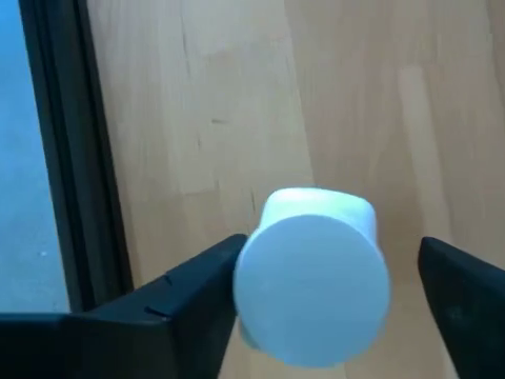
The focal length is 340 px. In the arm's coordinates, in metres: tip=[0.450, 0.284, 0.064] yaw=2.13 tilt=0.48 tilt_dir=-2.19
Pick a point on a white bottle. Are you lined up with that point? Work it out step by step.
White bottle: pixel (315, 276)
Where the gripper would land: (335, 251)
Offset right in the image ≈ -0.001 m
Offset up in the image ≈ -0.003 m
Image right, in the arm's axes = (cos(yaw), sin(yaw)) = (cos(2.13), sin(2.13)) = (-0.531, 0.848)
Image up, in the arm's axes = (-sin(yaw), cos(yaw)) = (-0.848, -0.531)
Move = offset right * image right + offset up * image up = -0.001 * (-0.531, 0.848) + (-0.003) * (-0.848, -0.531) = (0.003, 0.001) m
New position = tip + move = (0.450, 0.284) + (0.003, 0.001) = (0.453, 0.285) m
Distance to move = sqrt(0.003^2 + 0.001^2) = 0.003 m
Lined up (within 0.02 m)? 0.003 < 0.02, so yes
